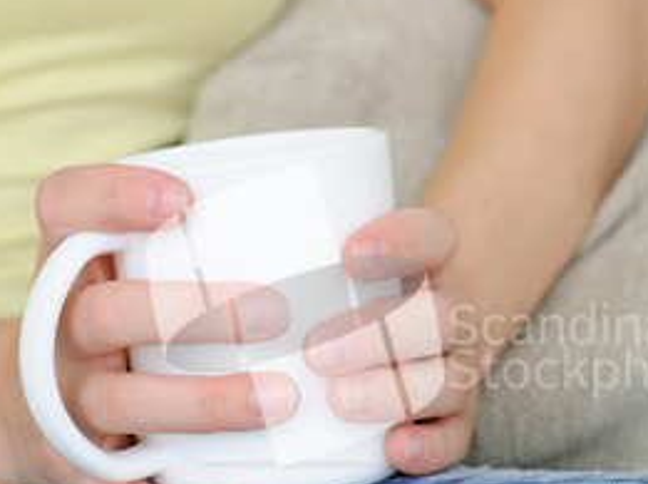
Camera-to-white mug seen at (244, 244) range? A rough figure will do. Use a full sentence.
The white mug seen at (244, 244) sits 16 in from the camera.

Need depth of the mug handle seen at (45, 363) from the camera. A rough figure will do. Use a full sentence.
The camera sees the mug handle seen at (45, 363) at a depth of 16 in.

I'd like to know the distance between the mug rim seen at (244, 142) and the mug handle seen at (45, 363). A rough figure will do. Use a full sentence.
The distance of the mug rim seen at (244, 142) from the mug handle seen at (45, 363) is about 4 in.

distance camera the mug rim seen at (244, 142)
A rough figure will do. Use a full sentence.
From the lens, the mug rim seen at (244, 142) is about 18 in away.

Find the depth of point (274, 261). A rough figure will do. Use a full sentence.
From where the picture was taken, point (274, 261) is about 16 in away.

